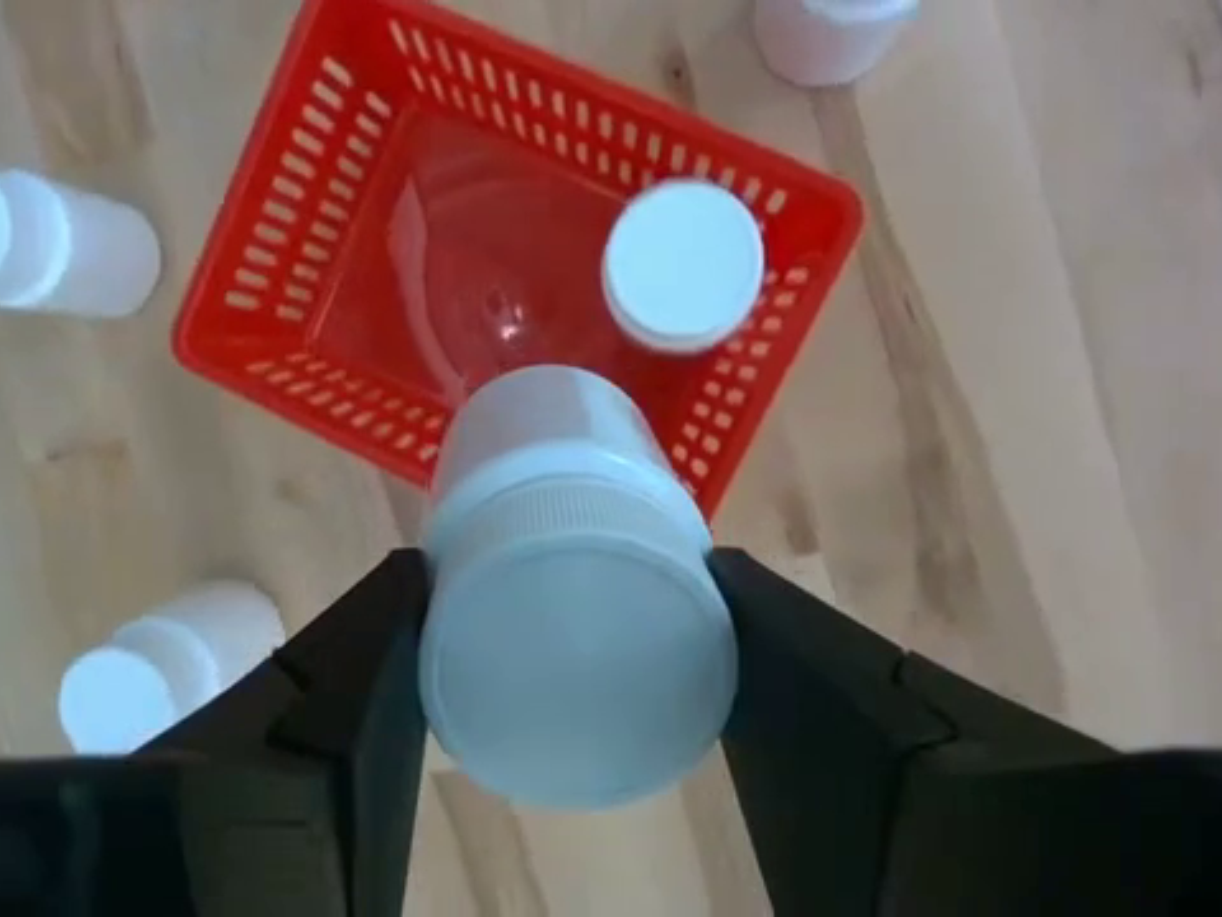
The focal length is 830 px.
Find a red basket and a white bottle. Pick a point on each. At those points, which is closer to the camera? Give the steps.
Red basket: pixel (449, 156), depth ≈ 26.6 cm
White bottle: pixel (14, 240), depth ≈ 22.1 cm
Comparison: 22.1 < 26.6
Closer: white bottle
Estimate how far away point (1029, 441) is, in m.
0.247
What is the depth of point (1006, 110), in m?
0.241
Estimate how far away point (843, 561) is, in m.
0.259
